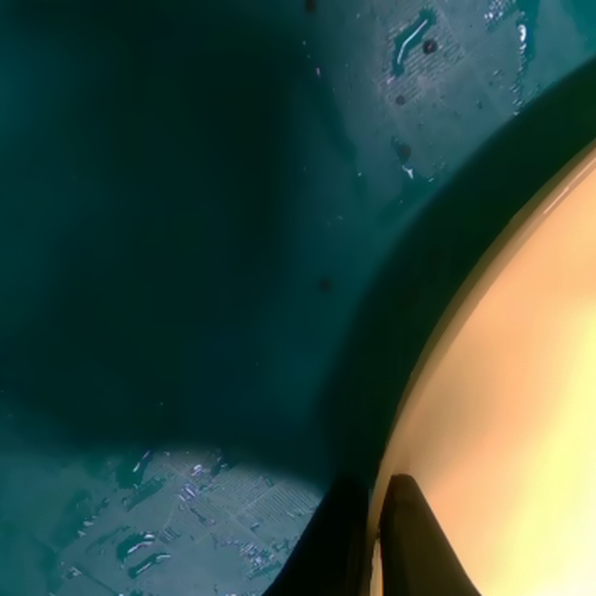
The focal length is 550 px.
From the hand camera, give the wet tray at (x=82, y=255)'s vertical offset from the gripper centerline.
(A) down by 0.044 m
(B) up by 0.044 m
(B) up by 0.044 m
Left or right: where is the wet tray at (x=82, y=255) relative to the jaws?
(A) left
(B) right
(A) left
